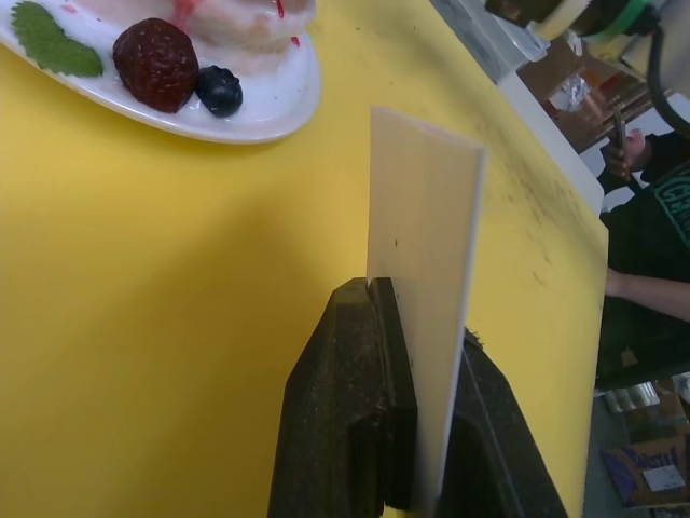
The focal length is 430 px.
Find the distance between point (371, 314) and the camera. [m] 0.073
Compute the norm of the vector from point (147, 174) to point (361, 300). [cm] 7.2
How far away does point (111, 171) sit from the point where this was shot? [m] 0.106
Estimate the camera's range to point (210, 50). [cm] 11.9
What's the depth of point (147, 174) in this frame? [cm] 11.3
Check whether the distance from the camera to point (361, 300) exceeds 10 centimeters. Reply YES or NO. NO.
